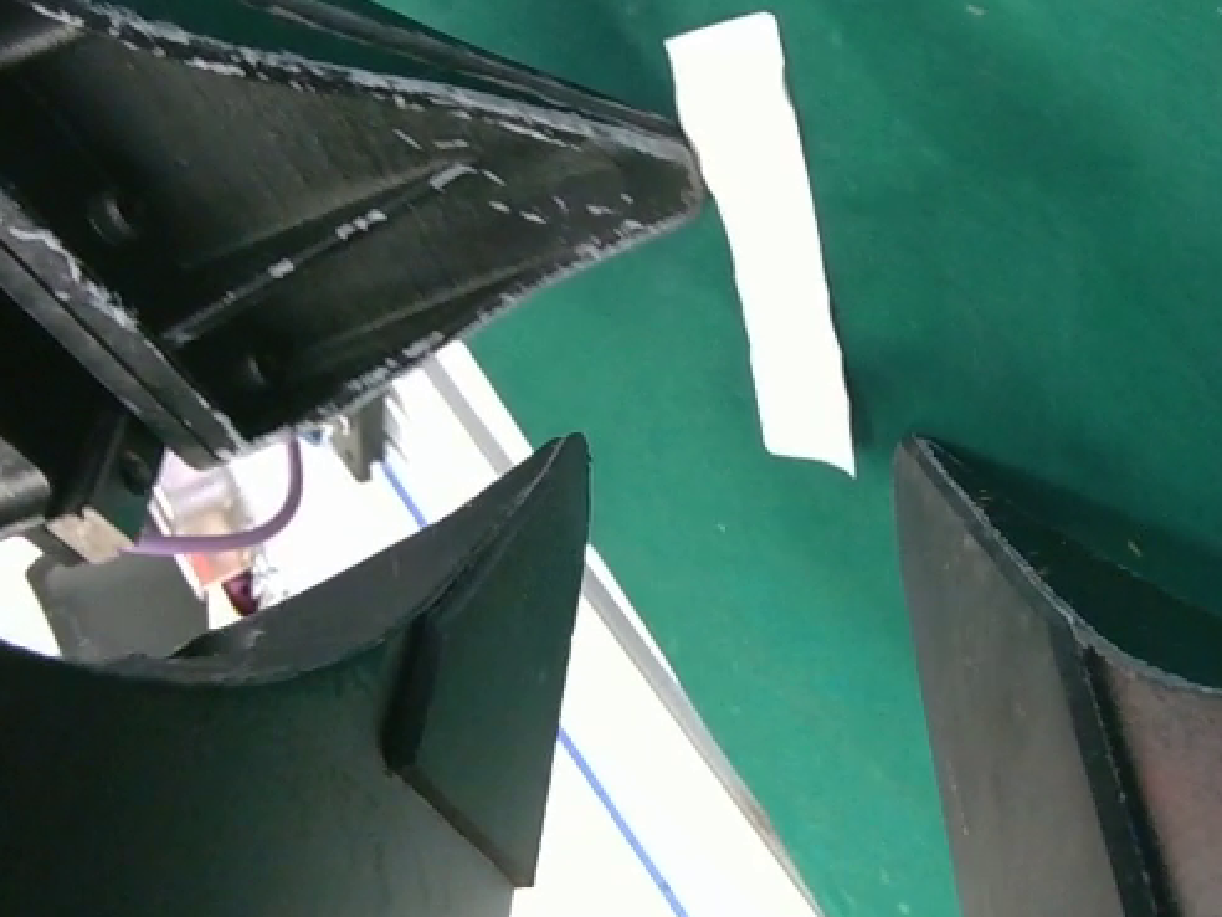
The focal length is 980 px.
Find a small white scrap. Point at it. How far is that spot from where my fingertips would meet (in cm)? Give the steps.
Where the fingertips would meet: at (740, 461), depth ~ 14.9 cm
Small white scrap: at (738, 118), depth ~ 14.8 cm
Ahead = object depth - fingertip depth = 14.8 - 14.9 = -0.1 cm
Right of the fingertips ~ 0.0 cm
Down from the fingertips ~ -5.2 cm
Total distance = sqrt(ahead**2 + right**2 + down**2) = sqrt((-0.1)**2 + 0.0**2 + (-5.2)**2) = 5.2 cm
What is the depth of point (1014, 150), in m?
0.113
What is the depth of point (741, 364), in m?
0.172
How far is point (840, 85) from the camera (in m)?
0.130
